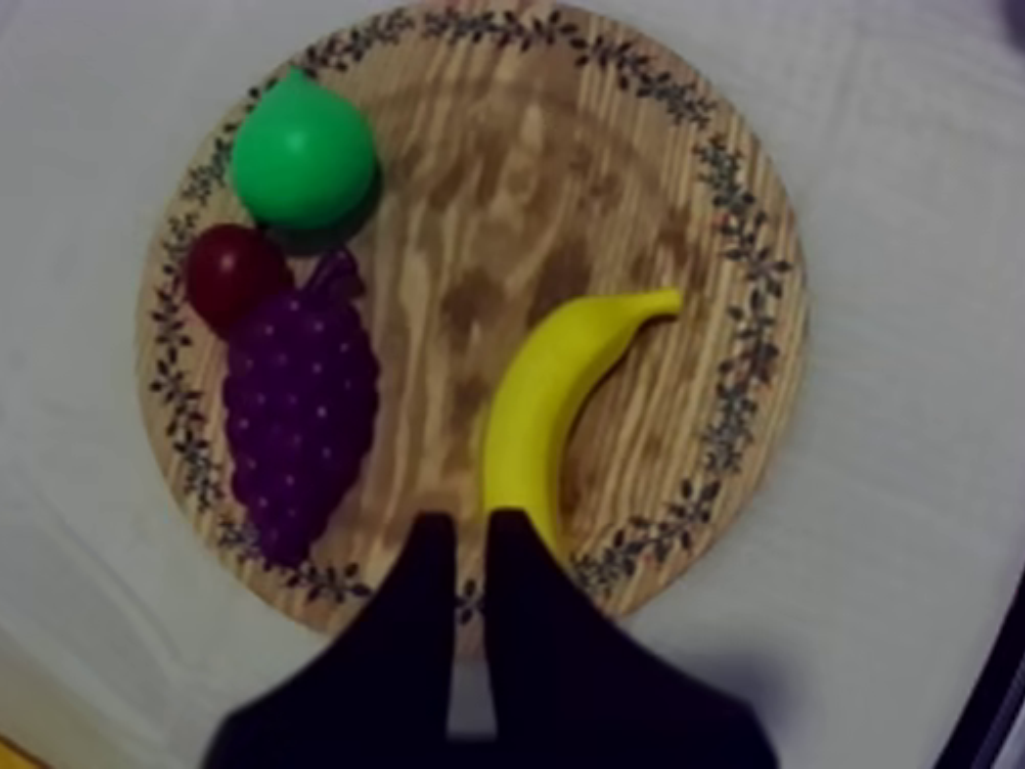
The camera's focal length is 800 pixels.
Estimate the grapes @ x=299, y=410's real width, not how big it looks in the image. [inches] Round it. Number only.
3
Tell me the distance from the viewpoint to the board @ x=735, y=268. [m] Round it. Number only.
0.34
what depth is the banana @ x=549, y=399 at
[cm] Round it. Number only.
32
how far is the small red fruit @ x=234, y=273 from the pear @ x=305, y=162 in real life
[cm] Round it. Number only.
6
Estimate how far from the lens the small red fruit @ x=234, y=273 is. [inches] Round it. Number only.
14
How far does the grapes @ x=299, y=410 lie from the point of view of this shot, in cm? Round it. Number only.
33
